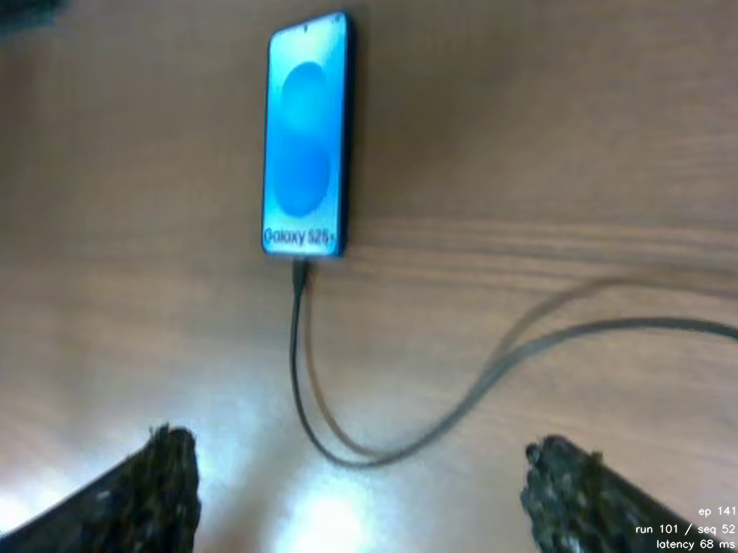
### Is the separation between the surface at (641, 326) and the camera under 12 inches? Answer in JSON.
{"result": true}

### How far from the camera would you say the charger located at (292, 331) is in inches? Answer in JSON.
{"result_in": 14.2}

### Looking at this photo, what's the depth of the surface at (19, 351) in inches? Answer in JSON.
{"result_in": 25.7}

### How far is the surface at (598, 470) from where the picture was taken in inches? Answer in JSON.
{"result_in": 3.0}

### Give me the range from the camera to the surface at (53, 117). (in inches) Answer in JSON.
{"result_in": 23.3}

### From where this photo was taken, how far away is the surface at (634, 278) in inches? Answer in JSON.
{"result_in": 9.2}

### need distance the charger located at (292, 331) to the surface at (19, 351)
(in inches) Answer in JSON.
{"result_in": 19.8}

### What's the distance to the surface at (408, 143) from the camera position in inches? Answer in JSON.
{"result_in": 12.0}

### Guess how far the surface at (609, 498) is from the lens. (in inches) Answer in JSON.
{"result_in": 2.7}

